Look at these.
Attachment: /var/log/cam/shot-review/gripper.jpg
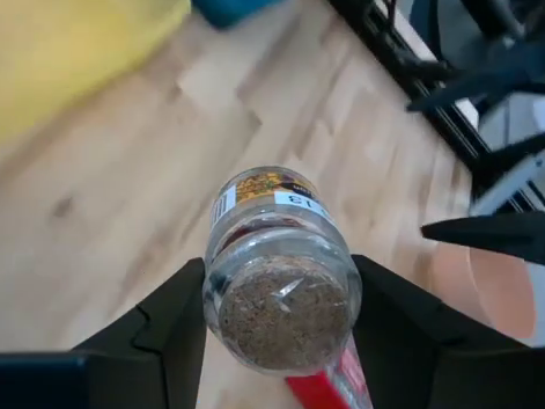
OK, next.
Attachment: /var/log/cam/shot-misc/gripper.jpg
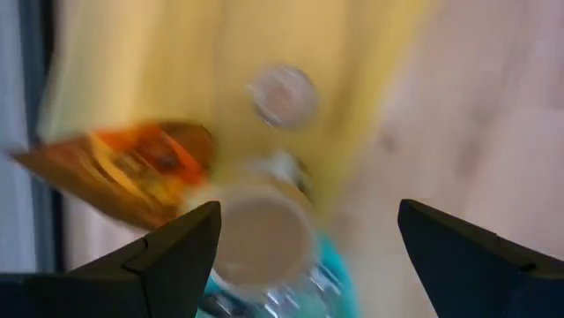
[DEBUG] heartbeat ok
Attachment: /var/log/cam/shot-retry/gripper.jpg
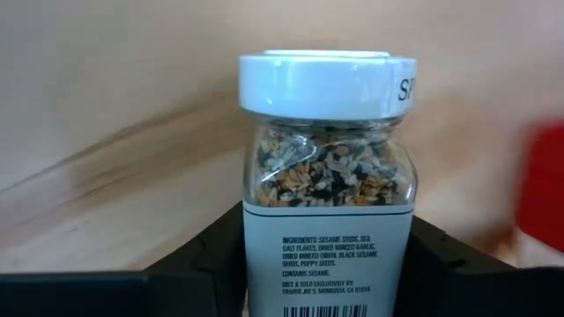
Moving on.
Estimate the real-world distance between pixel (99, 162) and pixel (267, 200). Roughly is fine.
Approximately 3 inches.
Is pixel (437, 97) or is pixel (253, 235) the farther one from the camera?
Pixel (437, 97) is the farther one.
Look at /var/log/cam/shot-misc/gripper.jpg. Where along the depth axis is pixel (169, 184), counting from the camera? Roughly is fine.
The depth is 7 inches.
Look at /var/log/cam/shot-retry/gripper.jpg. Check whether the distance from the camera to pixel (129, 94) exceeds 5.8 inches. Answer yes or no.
no
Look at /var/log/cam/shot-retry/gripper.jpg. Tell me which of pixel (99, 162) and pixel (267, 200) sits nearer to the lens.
Pixel (267, 200), by the look of it.
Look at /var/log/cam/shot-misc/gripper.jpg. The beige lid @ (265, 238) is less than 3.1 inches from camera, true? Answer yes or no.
no
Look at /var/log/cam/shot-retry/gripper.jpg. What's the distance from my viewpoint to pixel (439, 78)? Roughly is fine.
I'd estimate 5 inches.
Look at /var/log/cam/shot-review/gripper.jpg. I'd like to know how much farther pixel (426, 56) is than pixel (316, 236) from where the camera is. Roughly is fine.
Looks like 23 inches.
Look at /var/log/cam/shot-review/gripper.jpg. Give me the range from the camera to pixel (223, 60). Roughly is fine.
Somewhere near 15 inches.
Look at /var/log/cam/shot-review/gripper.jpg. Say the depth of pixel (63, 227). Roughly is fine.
9 inches from the camera.
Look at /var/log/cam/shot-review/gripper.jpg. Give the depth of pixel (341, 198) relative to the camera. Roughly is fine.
That's 17 inches.
